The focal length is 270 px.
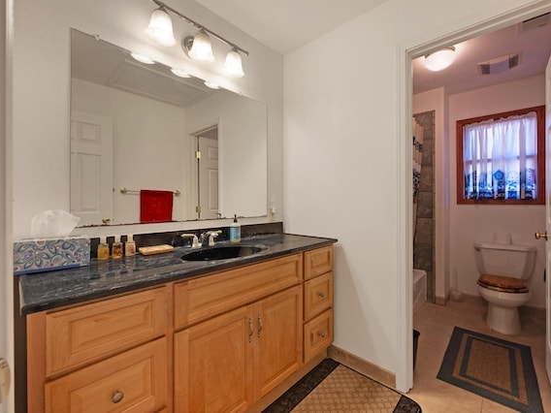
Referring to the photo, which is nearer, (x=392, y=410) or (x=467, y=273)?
(x=392, y=410)

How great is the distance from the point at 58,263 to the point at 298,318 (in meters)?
1.24

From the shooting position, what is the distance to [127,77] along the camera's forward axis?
5.01 feet

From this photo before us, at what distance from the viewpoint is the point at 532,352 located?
1.91 metres

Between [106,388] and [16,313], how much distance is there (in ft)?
1.40

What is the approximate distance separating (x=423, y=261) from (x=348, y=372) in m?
1.76

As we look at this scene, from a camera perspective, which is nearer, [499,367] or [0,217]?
[0,217]

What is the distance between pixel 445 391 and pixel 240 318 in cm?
136

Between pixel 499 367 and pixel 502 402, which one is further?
pixel 499 367

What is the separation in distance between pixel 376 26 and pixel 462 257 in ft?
8.50

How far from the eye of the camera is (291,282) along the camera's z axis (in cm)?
160

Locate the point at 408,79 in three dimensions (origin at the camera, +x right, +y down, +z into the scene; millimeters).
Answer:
(815, -771, 1600)

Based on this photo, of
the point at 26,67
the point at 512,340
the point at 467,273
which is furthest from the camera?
the point at 467,273

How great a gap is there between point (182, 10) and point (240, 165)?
3.35 ft

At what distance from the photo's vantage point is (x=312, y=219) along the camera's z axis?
83.0 inches

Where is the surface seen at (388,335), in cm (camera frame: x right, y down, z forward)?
(73, 83, 169)

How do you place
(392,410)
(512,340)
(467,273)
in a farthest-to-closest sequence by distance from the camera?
(467,273) > (512,340) > (392,410)

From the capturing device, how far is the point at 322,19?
1.85m

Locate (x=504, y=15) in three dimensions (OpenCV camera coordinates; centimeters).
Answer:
(113, -94, 127)

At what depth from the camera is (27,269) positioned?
3.63ft

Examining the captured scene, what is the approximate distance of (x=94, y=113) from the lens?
1426mm

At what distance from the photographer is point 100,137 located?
1.44m

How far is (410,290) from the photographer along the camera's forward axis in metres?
1.63
